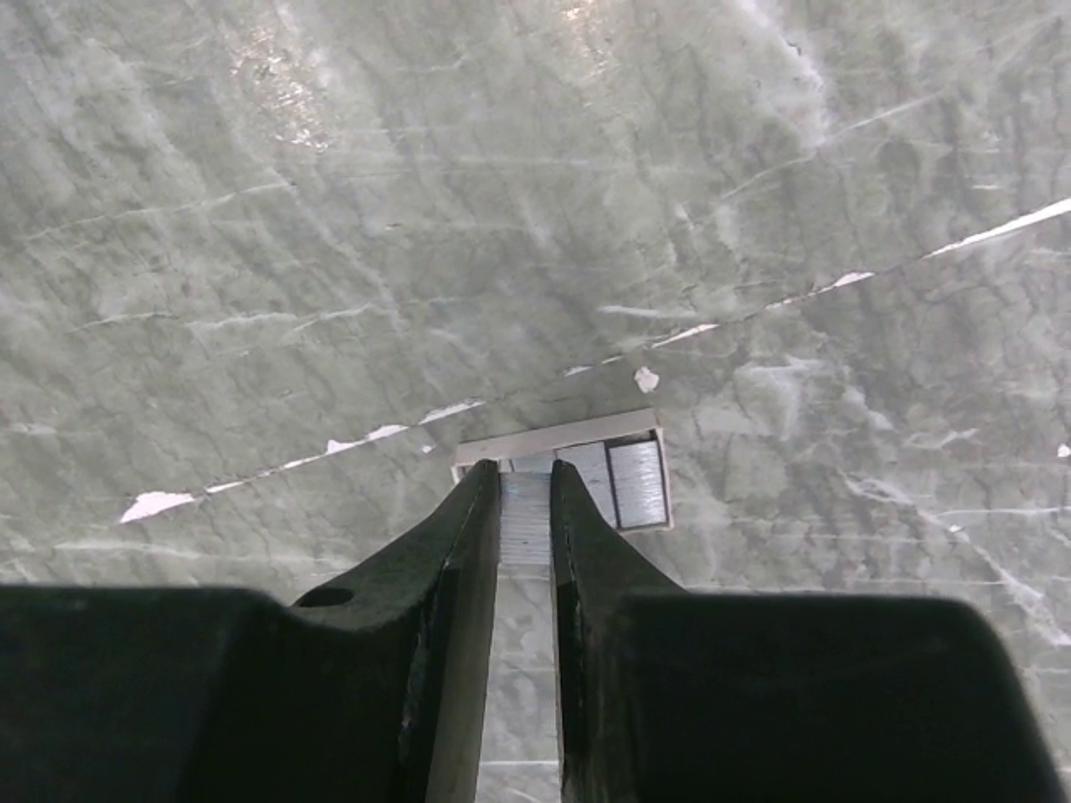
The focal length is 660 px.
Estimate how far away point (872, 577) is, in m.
0.198
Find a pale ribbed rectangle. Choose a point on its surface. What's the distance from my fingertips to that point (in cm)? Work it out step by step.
Where the fingertips would meet: at (523, 479), depth ≈ 14.9 cm
Pale ribbed rectangle: at (638, 464), depth ≈ 16.8 cm
Forward = object depth - fingertip depth = 16.8 - 14.9 = 1.9 cm
Right of the fingertips ≈ 2.8 cm
Down from the fingertips ≈ -0.2 cm
Total distance = √(forward² + right² + down²) = √(1.9² + 2.8² + (-0.2)²) = 3.4 cm
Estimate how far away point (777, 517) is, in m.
0.189
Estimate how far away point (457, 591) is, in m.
0.082
